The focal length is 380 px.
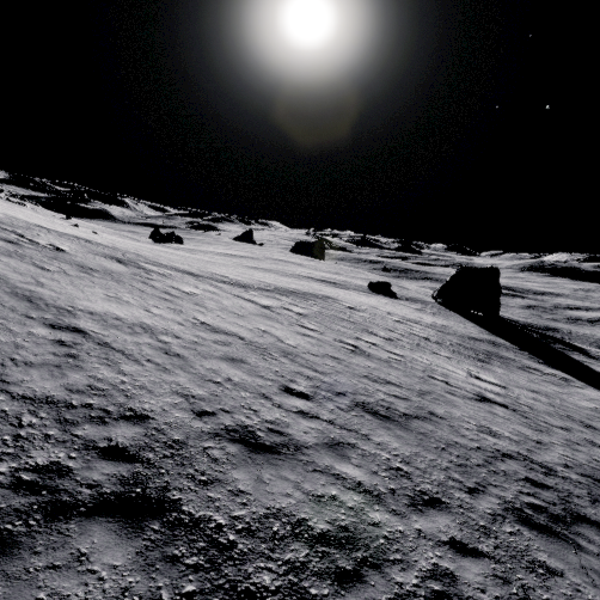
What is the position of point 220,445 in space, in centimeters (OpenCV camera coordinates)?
(-144, 272, 715)

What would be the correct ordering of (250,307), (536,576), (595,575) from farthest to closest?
1. (250,307)
2. (595,575)
3. (536,576)

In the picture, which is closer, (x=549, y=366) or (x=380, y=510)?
(x=380, y=510)

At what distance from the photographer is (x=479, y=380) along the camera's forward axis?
1650 centimetres

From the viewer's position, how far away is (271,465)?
696cm

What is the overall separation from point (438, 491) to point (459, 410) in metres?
5.25

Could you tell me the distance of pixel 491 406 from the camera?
13301mm

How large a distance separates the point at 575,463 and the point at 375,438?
682cm

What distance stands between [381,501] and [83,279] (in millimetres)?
12670

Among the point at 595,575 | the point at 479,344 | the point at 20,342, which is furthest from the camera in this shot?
the point at 479,344

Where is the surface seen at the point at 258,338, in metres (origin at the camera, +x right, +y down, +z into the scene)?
(-1.38, 1.41, 13.49)

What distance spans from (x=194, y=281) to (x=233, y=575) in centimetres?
1626

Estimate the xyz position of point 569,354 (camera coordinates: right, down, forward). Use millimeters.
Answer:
(24618, 5057, 32786)

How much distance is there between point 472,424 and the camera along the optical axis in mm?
11276

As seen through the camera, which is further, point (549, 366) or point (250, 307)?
point (549, 366)

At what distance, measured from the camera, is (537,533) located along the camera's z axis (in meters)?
7.00

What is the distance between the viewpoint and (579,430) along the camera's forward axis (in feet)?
44.8

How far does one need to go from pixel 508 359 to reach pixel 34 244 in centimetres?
2663

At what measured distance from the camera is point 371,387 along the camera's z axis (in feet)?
39.1

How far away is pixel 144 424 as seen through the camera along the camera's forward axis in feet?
23.5

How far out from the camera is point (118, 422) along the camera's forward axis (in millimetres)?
7056

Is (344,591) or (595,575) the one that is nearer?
(344,591)

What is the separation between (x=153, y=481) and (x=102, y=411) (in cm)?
201
